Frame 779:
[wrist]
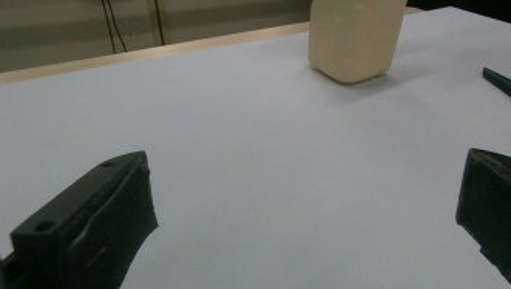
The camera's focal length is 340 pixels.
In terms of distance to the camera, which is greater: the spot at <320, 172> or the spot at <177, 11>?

the spot at <177, 11>

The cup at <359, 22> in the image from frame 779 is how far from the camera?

0.324m

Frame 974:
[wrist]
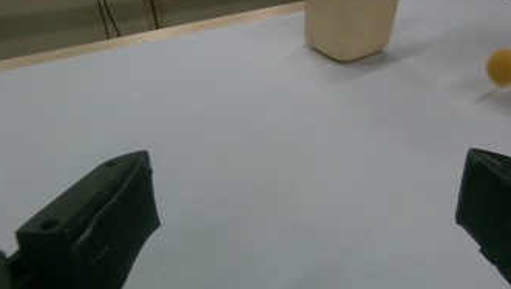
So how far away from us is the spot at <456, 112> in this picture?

0.292m

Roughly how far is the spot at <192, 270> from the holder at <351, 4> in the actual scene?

0.278m

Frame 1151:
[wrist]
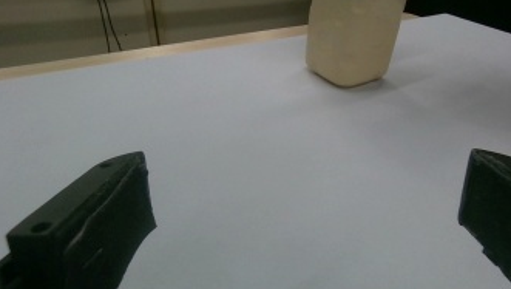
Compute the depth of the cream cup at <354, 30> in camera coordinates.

0.330m

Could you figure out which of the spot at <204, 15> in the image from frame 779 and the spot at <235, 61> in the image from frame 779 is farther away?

the spot at <204, 15> in the image from frame 779

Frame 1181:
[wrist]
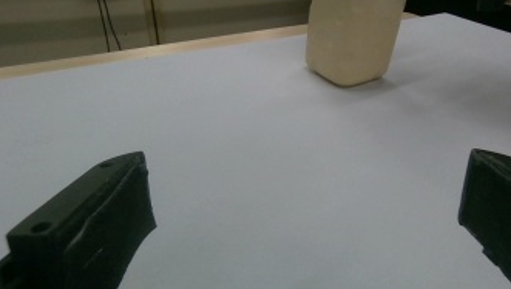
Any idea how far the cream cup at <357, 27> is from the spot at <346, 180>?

0.165m

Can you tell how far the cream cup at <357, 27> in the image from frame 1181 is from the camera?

0.328m

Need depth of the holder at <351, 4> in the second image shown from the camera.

0.322m

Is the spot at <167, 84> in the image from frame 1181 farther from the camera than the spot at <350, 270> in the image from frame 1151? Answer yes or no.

yes

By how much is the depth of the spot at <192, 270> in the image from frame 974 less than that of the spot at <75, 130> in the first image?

0.119m

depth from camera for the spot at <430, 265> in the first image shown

0.191m

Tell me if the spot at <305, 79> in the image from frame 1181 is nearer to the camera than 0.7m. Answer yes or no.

yes

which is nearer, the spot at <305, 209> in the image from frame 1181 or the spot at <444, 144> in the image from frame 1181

the spot at <305, 209> in the image from frame 1181

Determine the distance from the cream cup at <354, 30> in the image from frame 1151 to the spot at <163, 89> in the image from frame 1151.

0.208m

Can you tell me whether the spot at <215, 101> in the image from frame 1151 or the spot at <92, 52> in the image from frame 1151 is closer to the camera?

the spot at <215, 101> in the image from frame 1151

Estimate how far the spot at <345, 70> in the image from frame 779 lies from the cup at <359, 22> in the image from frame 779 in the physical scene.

0.053m

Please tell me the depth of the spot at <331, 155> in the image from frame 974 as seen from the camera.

0.253m

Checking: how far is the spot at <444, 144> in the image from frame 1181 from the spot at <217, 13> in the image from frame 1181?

1.459m

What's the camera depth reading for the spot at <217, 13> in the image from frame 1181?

1.570m

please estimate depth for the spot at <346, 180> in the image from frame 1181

0.253m

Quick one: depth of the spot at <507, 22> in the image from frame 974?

0.460m

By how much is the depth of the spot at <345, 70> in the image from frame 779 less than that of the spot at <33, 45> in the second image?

0.907m

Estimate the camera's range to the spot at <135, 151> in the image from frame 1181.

0.277m

